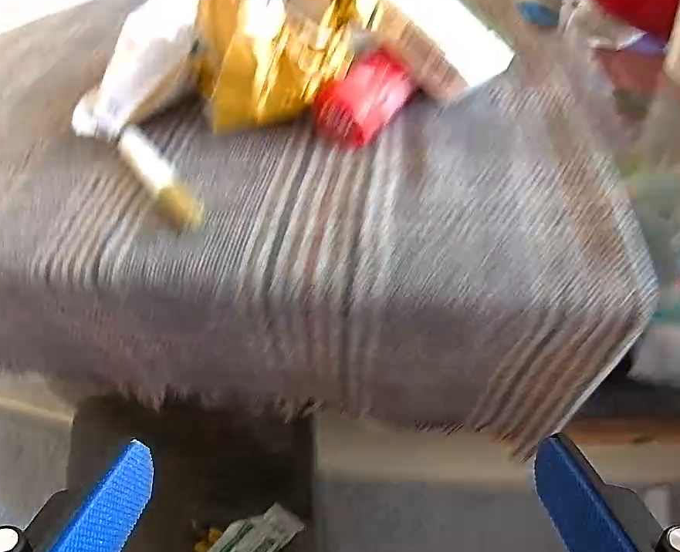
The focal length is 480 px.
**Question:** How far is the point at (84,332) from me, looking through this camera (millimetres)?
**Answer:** I'd say 248mm.

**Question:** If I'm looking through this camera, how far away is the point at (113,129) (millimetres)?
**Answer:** 259mm, roughly.

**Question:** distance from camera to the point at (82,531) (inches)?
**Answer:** That's 2.7in.

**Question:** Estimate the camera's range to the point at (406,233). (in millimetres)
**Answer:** Its depth is about 198mm.

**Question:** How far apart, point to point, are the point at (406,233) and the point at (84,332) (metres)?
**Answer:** It's about 0.191m.

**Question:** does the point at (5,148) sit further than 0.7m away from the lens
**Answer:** no

